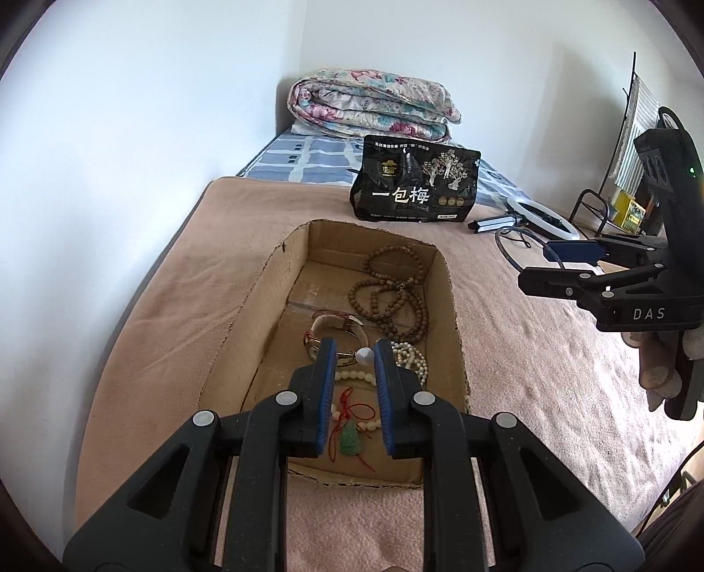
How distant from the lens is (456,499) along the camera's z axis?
0.039 metres

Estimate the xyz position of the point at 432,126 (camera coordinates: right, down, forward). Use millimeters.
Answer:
(351, -669, 1033)

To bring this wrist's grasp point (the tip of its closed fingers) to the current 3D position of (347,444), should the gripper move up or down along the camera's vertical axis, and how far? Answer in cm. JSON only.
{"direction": "down", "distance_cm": 9.2}

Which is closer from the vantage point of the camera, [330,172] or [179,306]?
[179,306]

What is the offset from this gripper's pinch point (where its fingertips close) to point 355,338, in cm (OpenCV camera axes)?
(0.3, 2.6, 13.3)

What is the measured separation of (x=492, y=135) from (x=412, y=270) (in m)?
1.696

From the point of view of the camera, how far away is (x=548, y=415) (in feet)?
0.693

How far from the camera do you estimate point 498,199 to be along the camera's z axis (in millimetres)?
722

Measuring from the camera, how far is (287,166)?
684 millimetres

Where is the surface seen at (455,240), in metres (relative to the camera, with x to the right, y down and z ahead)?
(0.184, -0.067, 0.461)

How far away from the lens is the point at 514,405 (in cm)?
22.4

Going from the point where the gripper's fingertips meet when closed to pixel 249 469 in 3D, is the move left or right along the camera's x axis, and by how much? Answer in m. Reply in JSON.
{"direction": "left", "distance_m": 0.023}

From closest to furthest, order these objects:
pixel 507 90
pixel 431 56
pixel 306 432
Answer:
pixel 306 432, pixel 431 56, pixel 507 90

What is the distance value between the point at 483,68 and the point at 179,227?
5.911 feet

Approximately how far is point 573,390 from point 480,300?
186mm

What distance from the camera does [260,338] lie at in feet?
0.755

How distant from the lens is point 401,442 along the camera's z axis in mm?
62

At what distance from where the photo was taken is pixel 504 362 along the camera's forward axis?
0.265 m

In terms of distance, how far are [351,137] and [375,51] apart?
0.696 m

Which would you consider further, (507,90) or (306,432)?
(507,90)

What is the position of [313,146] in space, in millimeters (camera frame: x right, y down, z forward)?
(-139, -463, 875)

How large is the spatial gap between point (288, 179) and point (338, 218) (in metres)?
0.228

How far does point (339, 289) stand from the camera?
1.029ft

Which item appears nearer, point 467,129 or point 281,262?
point 281,262

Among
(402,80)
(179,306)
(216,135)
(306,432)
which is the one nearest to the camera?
(306,432)

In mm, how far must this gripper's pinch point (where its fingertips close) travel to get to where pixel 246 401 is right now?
130

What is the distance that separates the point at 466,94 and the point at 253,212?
158.2cm
